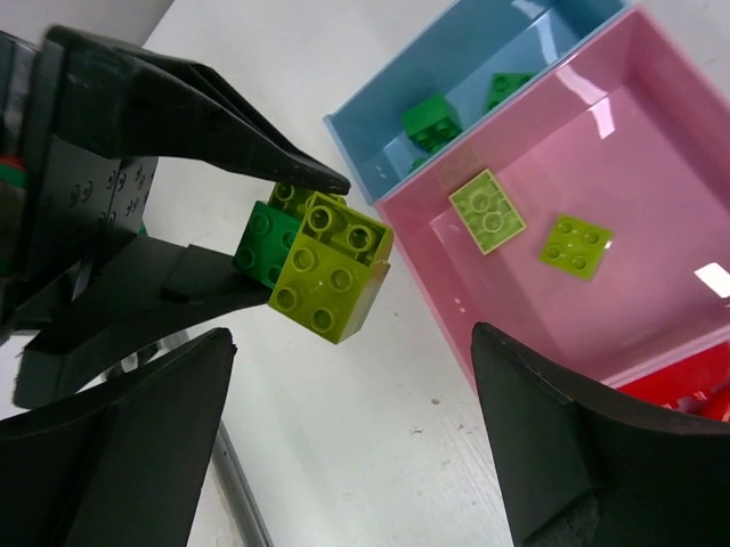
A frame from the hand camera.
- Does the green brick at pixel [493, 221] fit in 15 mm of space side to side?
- No
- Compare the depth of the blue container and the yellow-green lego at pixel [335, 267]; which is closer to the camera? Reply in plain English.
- Between the blue container and the yellow-green lego at pixel [335, 267], the lens is nearest to the yellow-green lego.
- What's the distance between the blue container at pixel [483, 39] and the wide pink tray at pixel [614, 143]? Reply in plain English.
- The distance of the blue container at pixel [483, 39] from the wide pink tray at pixel [614, 143] is about 107 mm.
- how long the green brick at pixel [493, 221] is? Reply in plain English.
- The estimated length of the green brick at pixel [493, 221] is 45 mm.
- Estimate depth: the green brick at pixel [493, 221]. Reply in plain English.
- The range from the camera to the green brick at pixel [493, 221] is 287 mm.
